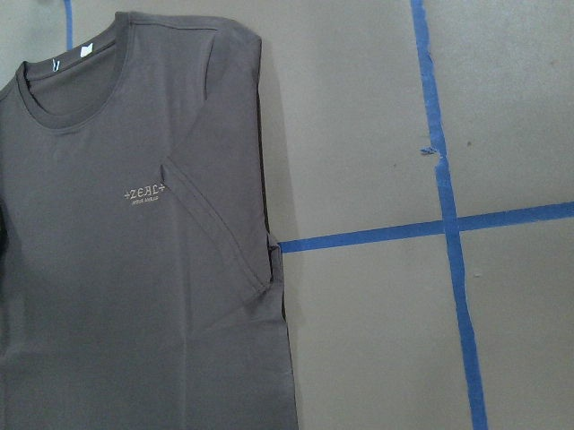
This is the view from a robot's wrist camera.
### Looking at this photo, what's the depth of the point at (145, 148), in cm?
Estimated at 43.5 centimeters.

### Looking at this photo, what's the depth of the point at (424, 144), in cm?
Estimated at 31.5 centimeters.

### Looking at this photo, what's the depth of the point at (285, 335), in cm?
Estimated at 34.8 centimeters.

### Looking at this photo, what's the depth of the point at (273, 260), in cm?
Estimated at 35.9 centimeters.

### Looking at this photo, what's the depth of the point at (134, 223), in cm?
Estimated at 43.1 centimeters.

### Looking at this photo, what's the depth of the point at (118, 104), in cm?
Estimated at 45.9 centimeters.

